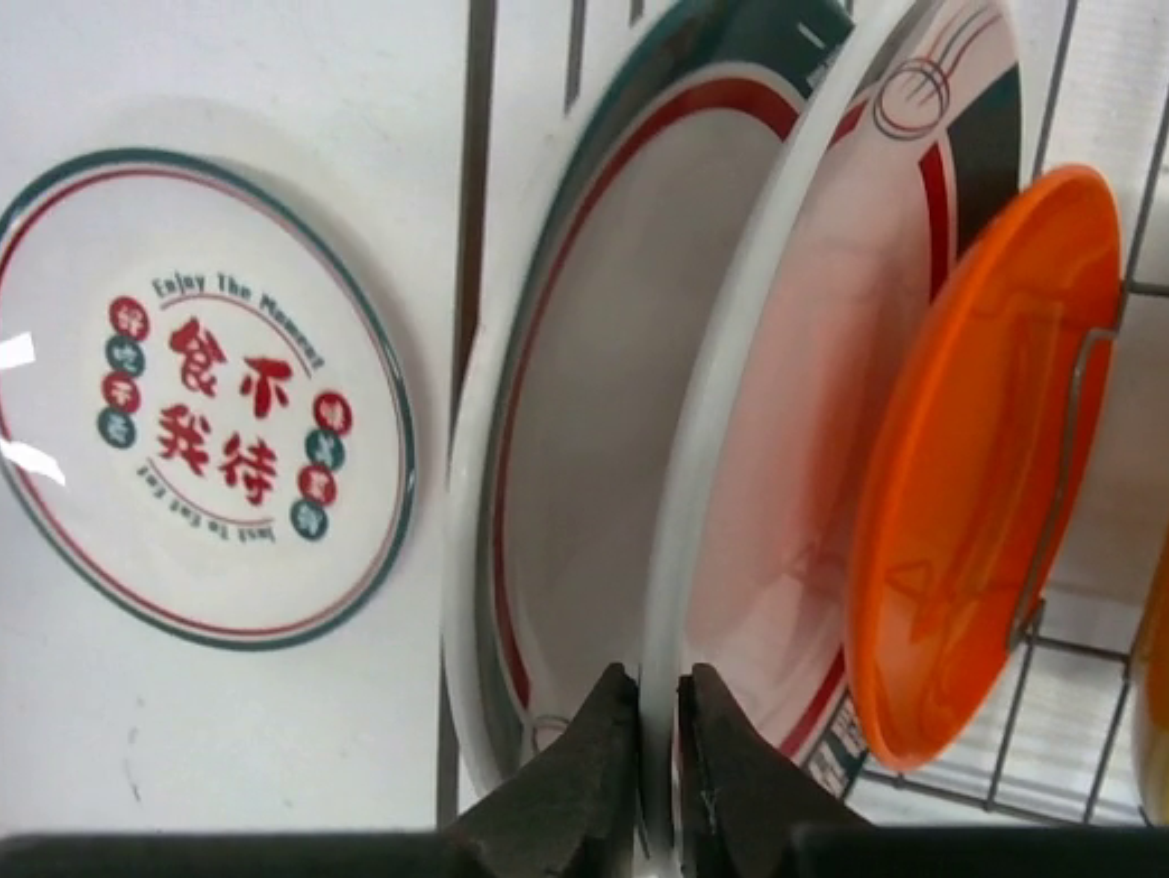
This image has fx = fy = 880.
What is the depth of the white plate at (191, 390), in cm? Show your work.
Real span ≈ 21.6 cm
Edges: (43, 175), (339, 620)
Apparent span = √((339 − 43)² + (620 − 175)²) = 534 px
Distance = focal length × real span / apparent span = 880 × 21.6 / 534 = 35.6 cm
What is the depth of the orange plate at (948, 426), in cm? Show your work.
Real span ≈ 13.4 cm
Edges: (885, 761), (1069, 166)
Apparent span = √((1069 − 885)² + (761 − 166)²) = 623 px
Distance = focal length × real span / apparent span = 880 × 13.4 / 623 = 18.9 cm
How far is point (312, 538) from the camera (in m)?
0.356
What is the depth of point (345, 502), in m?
0.350
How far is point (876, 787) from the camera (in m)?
0.326
